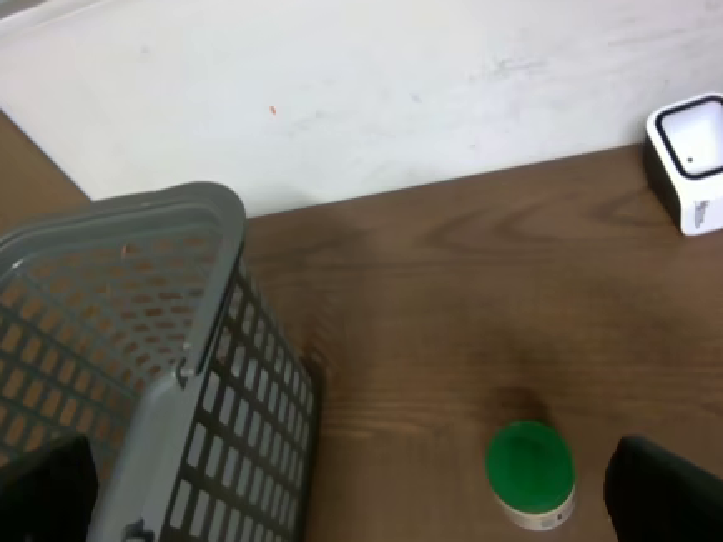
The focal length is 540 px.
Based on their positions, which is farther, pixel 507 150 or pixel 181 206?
pixel 507 150

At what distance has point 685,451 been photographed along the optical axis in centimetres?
45.8

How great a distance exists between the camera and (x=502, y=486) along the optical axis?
1.345 ft

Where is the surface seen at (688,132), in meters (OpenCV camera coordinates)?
(0.333, -0.142, 0.556)

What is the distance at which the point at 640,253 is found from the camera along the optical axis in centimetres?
58.1

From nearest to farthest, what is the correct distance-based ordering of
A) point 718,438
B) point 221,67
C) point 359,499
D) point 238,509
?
1. point 238,509
2. point 718,438
3. point 359,499
4. point 221,67

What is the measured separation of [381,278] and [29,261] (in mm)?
382

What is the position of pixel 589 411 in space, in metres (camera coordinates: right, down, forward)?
(0.210, 0.130, 0.503)

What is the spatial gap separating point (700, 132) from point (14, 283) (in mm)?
689

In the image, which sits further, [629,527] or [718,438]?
[718,438]

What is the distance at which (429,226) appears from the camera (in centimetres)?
70.0

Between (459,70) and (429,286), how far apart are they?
0.817 feet

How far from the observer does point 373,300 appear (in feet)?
2.162

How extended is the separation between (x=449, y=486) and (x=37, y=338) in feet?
1.385

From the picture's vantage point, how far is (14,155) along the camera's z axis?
71.0 cm

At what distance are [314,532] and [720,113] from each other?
58.1 cm

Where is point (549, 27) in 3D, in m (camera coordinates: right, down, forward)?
(0.195, -0.254, 0.566)

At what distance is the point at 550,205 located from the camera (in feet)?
2.158

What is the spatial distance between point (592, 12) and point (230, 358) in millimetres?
491

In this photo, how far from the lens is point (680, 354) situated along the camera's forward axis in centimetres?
50.6

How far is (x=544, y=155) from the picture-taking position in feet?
2.295

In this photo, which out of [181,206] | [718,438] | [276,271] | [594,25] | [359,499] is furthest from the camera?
[276,271]

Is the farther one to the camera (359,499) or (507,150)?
(507,150)
